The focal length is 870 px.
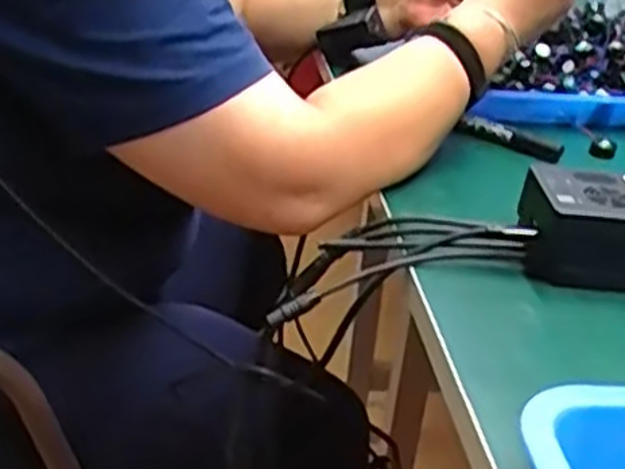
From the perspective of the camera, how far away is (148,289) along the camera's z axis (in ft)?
2.868

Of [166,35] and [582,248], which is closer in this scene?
[582,248]

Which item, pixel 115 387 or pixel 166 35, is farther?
pixel 115 387

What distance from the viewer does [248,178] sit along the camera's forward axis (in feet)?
1.980

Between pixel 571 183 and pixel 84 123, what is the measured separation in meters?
0.358

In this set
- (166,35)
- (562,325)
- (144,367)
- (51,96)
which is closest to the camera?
(562,325)

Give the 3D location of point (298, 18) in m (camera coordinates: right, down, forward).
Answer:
(-0.016, -0.246, 0.994)

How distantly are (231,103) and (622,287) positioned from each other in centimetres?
26.8

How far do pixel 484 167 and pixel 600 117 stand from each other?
166 mm

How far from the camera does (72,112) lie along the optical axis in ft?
2.134

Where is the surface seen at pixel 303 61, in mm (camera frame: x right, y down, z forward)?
(-10, -191, 965)

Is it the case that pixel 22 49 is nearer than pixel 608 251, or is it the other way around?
pixel 608 251

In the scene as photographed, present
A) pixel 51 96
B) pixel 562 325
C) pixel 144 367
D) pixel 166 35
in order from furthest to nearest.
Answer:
pixel 144 367
pixel 51 96
pixel 166 35
pixel 562 325

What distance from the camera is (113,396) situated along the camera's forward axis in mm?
845

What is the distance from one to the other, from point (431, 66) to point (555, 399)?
32.9 centimetres

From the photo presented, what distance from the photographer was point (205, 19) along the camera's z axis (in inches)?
22.32

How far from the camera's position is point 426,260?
1.716ft

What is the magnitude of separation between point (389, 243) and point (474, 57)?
19.4cm

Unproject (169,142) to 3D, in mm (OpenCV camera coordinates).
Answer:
(-95, -61, 579)

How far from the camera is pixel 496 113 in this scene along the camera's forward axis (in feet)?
2.558

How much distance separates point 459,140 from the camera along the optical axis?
2.407 feet

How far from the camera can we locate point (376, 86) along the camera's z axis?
61.7 centimetres

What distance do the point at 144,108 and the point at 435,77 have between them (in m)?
0.208
